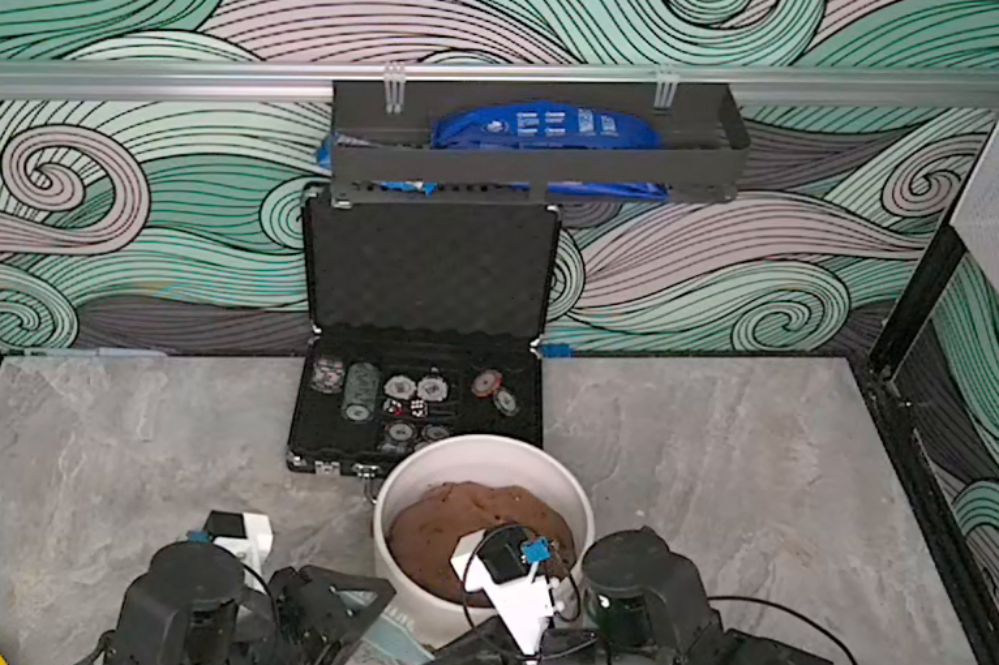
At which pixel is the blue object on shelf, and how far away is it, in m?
(466, 131), 0.947 m
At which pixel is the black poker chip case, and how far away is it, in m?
(455, 295), 1.152 m
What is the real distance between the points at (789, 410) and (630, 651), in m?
0.695
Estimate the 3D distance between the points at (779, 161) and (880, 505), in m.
0.407
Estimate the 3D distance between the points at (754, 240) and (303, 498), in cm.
62.5
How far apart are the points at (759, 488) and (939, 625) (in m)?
0.231
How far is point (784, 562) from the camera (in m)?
1.036
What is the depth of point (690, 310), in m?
1.231
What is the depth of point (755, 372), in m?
1.222
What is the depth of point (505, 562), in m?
0.628
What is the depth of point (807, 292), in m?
1.209
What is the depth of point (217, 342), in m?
1.247
